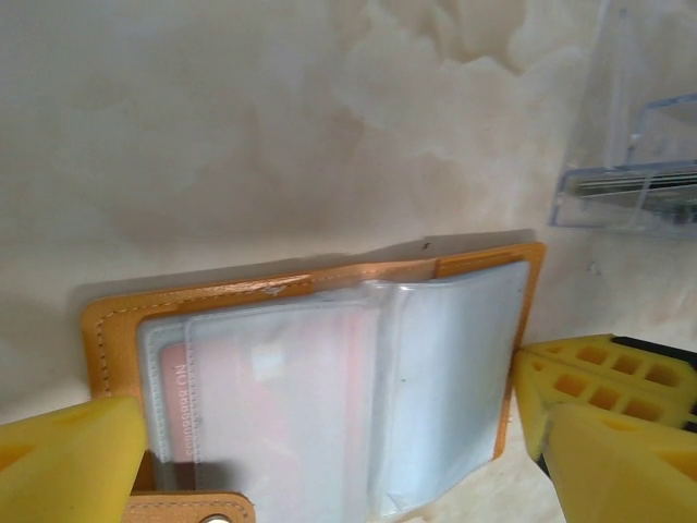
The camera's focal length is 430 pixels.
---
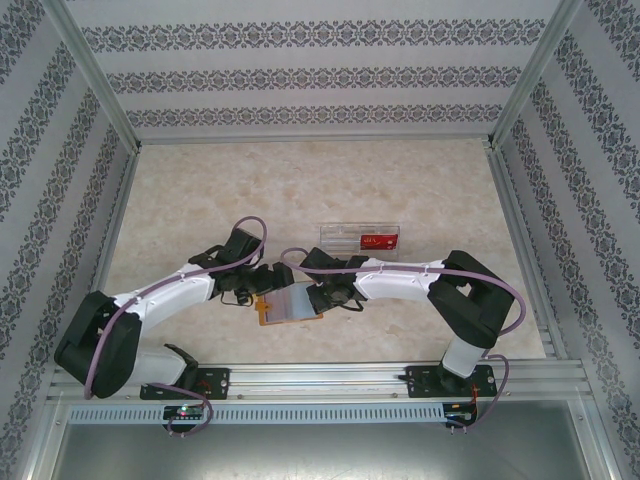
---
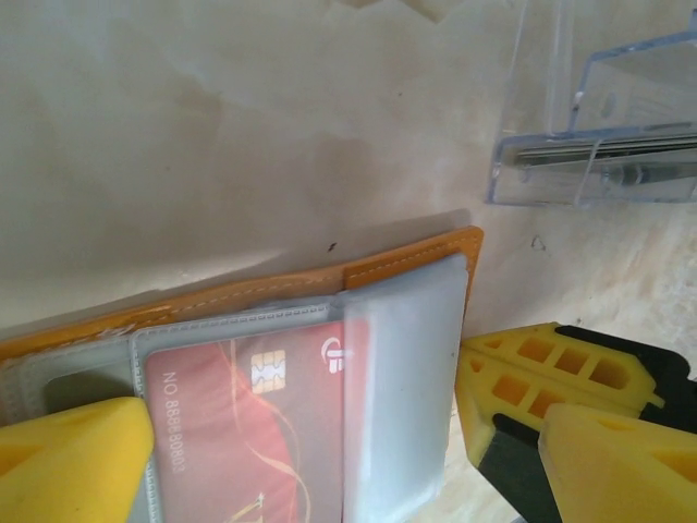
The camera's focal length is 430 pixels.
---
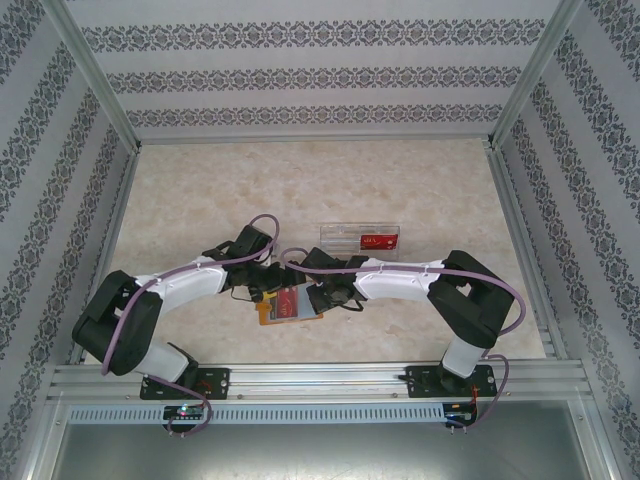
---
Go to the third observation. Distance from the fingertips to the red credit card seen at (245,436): 1.1 inches.
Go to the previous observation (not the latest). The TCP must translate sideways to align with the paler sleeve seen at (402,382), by 0.7 inches to the right.
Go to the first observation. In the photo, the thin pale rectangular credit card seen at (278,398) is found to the left of the gripper.
